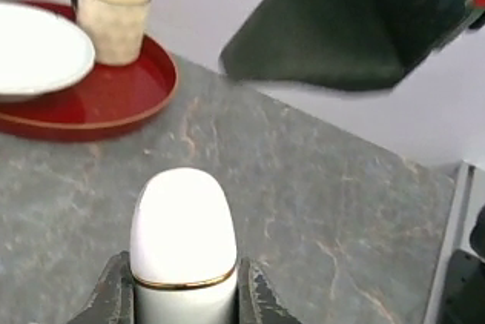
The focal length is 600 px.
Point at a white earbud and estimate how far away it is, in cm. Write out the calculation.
Position in the image: (184, 246)
Edge pixels: (134, 277), (237, 277)
Span in pixels = 237 - 134 = 103 px
True span ≈ 2.1 cm
Distance = focal length × true span / span in pixels = 600 × 2.1 / 103 = 12.2 cm
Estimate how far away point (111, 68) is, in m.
0.769
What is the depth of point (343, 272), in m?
0.580
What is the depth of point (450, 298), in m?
0.560
